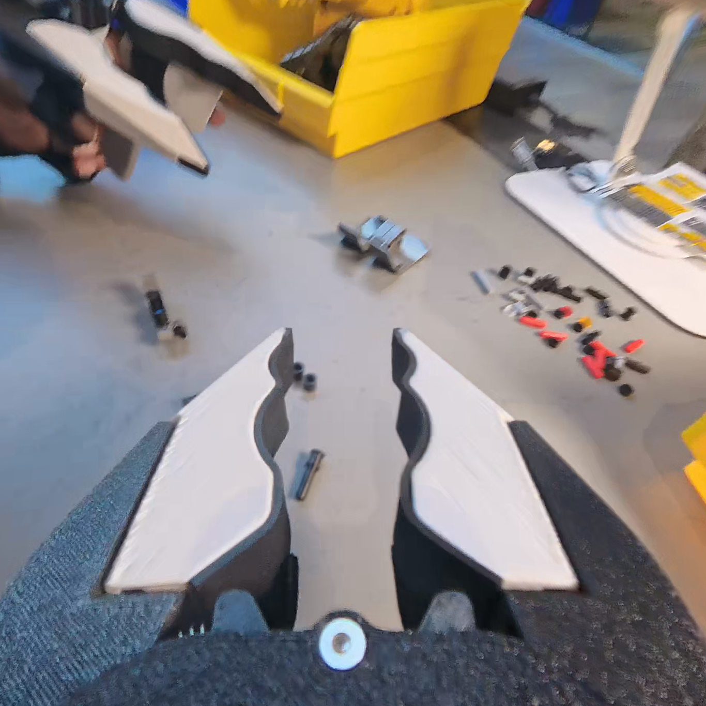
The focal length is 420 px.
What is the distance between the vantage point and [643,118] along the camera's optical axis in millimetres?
370

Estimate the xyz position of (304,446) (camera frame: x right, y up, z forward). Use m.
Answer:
(-0.024, -0.047, 0.204)

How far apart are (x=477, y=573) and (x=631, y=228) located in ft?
1.289

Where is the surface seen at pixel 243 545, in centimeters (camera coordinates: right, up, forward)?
(-1.8, -3.1, 6.5)

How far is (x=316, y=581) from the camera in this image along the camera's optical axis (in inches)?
6.46

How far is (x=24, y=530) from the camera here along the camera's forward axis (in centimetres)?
16.3

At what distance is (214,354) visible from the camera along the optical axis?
235 mm

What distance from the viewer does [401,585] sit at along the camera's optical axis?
0.165 metres

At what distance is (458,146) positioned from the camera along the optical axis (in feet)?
1.489

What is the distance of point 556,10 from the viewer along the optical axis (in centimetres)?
405.9

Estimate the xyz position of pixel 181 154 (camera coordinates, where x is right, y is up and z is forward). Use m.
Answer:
(-0.090, 0.102, 0.222)

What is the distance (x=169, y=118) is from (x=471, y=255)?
0.723ft

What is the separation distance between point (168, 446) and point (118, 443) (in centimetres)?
13.2

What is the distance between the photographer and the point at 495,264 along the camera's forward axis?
0.323 metres

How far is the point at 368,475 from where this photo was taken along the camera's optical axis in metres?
0.197
